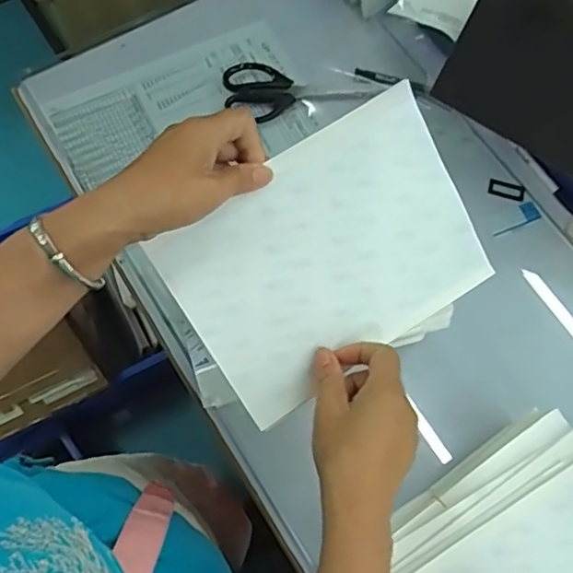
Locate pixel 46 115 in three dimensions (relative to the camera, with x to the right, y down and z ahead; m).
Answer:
(-0.276, -0.197, 0.675)

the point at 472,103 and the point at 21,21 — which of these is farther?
the point at 21,21

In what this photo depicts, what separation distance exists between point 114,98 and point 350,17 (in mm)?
309

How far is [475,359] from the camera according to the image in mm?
622

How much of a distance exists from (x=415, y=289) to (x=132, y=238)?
0.216 metres

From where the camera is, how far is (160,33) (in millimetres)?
708

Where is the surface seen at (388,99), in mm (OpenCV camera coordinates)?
(74, -137, 427)

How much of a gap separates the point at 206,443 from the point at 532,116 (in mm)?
959

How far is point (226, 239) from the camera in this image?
427 millimetres

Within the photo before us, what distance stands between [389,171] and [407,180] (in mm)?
16

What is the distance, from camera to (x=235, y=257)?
43.2 cm

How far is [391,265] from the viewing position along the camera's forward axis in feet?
1.484

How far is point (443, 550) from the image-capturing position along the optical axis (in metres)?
0.453

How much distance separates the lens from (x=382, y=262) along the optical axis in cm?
45.1

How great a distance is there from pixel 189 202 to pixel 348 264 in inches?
5.31

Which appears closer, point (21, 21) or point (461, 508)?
point (461, 508)

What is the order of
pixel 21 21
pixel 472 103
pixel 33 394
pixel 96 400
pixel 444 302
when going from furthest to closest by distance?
pixel 21 21 > pixel 96 400 > pixel 33 394 > pixel 472 103 > pixel 444 302

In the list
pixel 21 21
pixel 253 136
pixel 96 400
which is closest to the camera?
pixel 253 136

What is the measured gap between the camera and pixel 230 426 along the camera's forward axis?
0.568m

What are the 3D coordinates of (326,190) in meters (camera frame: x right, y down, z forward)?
(0.030, -0.072, 0.437)

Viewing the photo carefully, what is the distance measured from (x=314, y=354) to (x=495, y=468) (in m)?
0.185

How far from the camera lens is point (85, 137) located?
67.5cm
